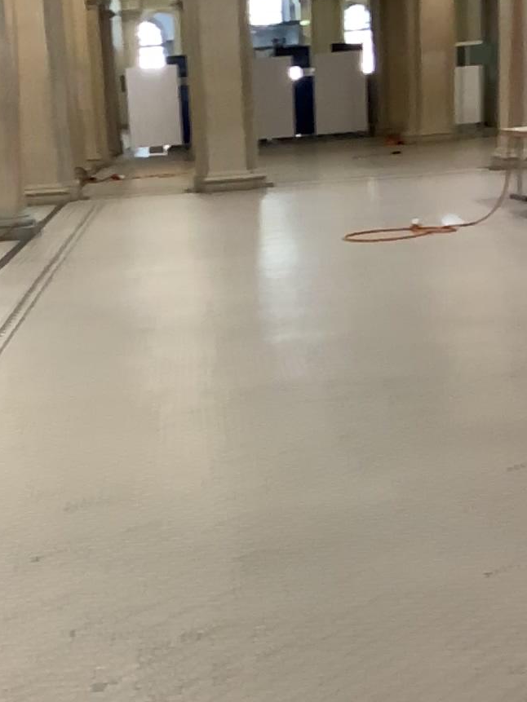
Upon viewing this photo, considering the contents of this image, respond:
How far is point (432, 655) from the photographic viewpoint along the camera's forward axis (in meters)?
3.39

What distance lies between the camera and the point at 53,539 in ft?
14.3

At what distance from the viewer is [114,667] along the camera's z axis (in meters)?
3.38

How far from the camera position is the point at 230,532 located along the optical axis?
14.3ft
